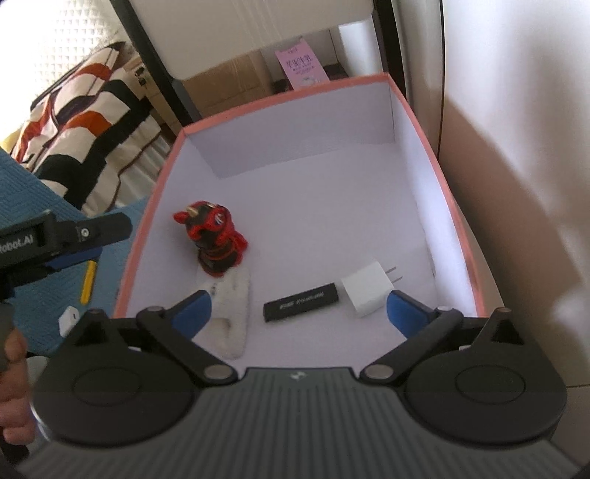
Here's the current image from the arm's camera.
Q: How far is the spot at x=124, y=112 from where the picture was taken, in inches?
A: 29.8 in
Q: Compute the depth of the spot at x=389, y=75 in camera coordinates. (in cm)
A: 29.0 cm
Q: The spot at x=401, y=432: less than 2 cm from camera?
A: no
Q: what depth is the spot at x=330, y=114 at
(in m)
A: 0.349 m
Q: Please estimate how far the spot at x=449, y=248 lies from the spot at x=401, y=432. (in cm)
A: 19.2 cm
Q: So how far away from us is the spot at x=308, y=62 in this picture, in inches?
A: 40.8 in
